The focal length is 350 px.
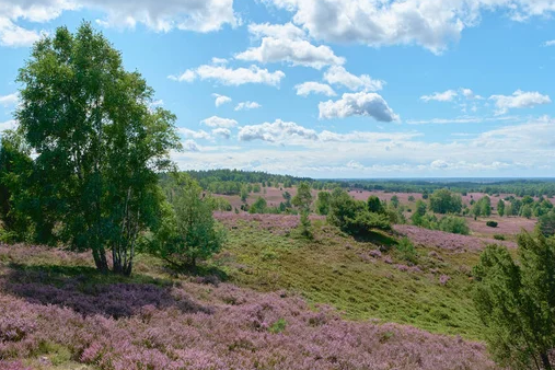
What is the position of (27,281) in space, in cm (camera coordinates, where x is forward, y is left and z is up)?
(1418, 1006, -394)

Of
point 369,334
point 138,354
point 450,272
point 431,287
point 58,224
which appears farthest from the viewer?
point 450,272

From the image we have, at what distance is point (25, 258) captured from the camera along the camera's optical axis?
1842 centimetres

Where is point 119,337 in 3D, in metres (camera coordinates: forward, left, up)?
(9.70, 4.41, -4.29)

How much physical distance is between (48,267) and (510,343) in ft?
66.9

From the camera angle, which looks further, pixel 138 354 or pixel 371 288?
pixel 371 288

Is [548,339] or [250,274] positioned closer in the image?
[548,339]

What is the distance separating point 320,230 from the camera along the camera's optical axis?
4823 centimetres

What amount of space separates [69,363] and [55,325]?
79.4 inches

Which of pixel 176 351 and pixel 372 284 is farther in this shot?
pixel 372 284

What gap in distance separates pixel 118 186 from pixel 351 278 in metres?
21.9

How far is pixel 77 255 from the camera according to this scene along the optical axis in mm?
21725

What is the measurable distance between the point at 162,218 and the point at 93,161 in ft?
16.5

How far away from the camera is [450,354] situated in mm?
14242

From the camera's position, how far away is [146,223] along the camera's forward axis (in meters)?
20.0

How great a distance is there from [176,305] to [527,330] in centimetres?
1301

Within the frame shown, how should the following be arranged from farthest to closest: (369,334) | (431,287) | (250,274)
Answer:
(431,287)
(250,274)
(369,334)

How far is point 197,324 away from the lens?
40.6 feet

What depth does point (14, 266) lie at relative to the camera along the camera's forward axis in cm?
1644

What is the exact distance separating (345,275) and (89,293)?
23351mm

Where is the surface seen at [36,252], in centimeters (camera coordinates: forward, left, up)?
(2008, 1372, -388)

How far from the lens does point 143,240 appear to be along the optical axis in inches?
911

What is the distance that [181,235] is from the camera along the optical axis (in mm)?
24750
